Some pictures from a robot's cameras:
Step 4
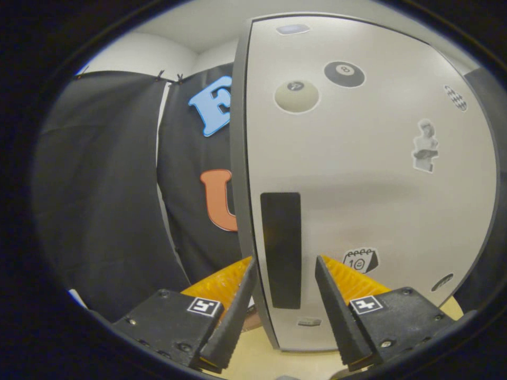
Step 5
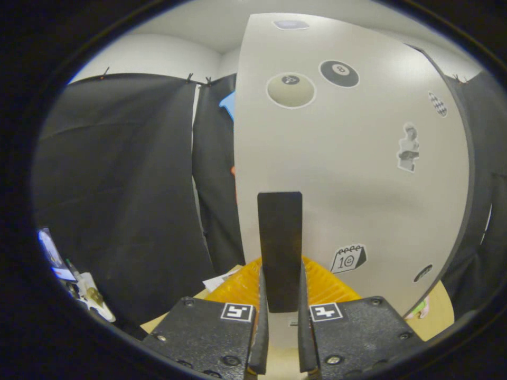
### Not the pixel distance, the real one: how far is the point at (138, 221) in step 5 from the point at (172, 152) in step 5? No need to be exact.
~48 centimeters

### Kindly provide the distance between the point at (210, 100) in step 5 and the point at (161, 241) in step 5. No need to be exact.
~108 centimeters

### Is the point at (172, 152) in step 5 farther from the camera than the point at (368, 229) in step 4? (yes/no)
Yes

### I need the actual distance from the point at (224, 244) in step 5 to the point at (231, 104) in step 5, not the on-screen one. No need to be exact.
~106 centimeters

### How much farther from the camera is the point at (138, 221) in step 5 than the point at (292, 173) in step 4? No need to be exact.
59 centimeters

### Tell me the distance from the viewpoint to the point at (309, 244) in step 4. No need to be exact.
~14 centimeters

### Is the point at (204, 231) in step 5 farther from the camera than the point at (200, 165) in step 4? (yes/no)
Yes

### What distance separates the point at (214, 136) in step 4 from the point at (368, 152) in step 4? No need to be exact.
~85 centimeters

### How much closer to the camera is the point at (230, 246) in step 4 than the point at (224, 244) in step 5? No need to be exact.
23 centimeters

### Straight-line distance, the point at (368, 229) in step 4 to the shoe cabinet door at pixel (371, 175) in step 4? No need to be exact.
~6 centimeters

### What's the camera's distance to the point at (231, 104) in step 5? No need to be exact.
~95 centimeters

